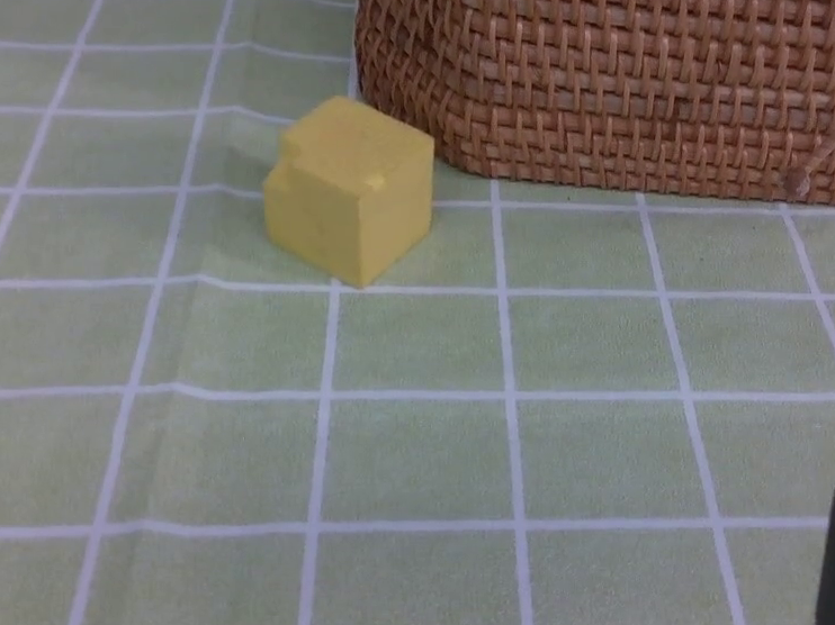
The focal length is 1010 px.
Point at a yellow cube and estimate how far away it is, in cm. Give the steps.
Position in the image: (350, 186)
Endpoints: (278, 156), (429, 229)
Span in pixels = √((429 - 278)² + (229 - 156)²) = 168 px
True span ≈ 4.8 cm
Distance = focal length × true span / span in pixels = 1010 × 4.8 / 168 = 28.9 cm
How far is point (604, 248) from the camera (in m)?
0.313
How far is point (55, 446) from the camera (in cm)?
24.3
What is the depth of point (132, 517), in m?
0.231
